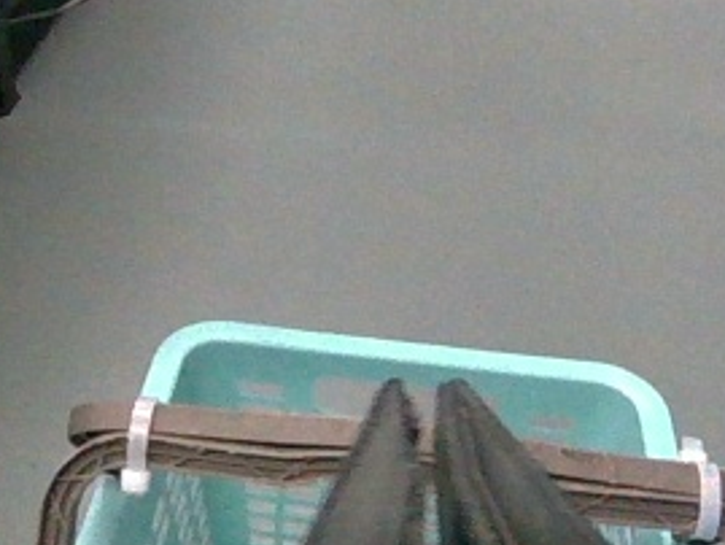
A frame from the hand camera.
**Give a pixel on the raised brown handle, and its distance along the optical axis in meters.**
(257, 430), 0.39 metres

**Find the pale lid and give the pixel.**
I'd need a view that shows the pale lid, and this one doesn't.

